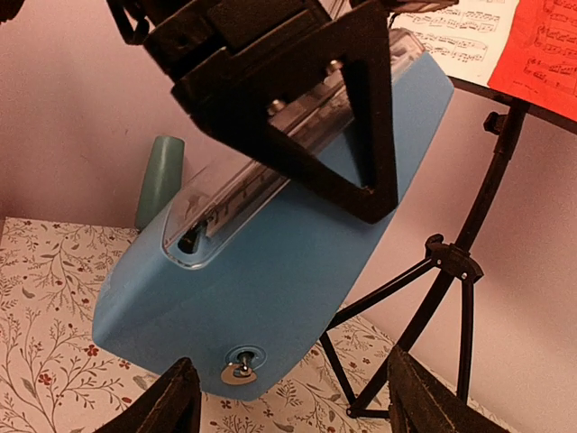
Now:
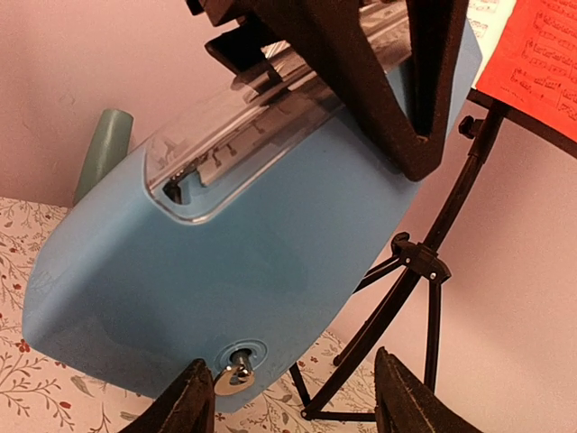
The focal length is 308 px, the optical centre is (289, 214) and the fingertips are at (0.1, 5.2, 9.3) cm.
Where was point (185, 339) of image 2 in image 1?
[202, 346]
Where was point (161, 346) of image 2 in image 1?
[187, 351]
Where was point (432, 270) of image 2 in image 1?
[463, 270]
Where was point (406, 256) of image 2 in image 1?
[437, 258]
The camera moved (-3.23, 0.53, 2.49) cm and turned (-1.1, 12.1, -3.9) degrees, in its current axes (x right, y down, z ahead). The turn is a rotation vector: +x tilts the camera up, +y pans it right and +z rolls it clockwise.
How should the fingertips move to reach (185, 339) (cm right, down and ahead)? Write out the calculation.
Match in image 1: (202, 346)
Lens distortion: large, but it mostly cancels out here
Without the rotation = (202, 346) rotated by (1.1, -12.1, 3.9) degrees = (118, 342)
Shift in x = 118 - 185 = -67 px
Pixels from centre = 118 - 289 = -171 px
Depth = (focal length * move right - pixels from centre * move ahead) / shift = (308 * (-3.23) - (-171) * 2.49) / (-67) = (-994.84 - (-425.79)) / (-67) = -569.05 / (-67) = 8.5 cm
Right of the camera: about -3.2 cm
Down from the camera: about 3.8 cm
Offset = (right, down, depth) - fingertips = (-3.2, 3.8, 8.5) - (0.1, 5.2, 9.3) = (-3.3, -1.4, -0.8) cm
Between the fingers? maybe
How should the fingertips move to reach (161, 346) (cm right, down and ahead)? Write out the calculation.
Match in image 1: (187, 351)
Lens distortion: large, but it mostly cancels out here
Without the rotation = (187, 351) rotated by (1.1, -12.1, 3.9) degrees = (99, 347)
Shift in x = 99 - 161 = -62 px
Pixels from centre = 99 - 289 = -190 px
Depth = (focal length * move right - pixels from centre * move ahead) / shift = (308 * (-3.23) - (-190) * 2.49) / (-62) = (-994.84 - (-473.1)) / (-62) = -521.74 / (-62) = 8.4 cm
Right of the camera: about -4.0 cm
Down from the camera: about 4.1 cm
Offset = (right, down, depth) - fingertips = (-4.0, 4.1, 8.4) - (0.1, 5.2, 9.3) = (-4.1, -1.1, -0.9) cm
Between the fingers? maybe
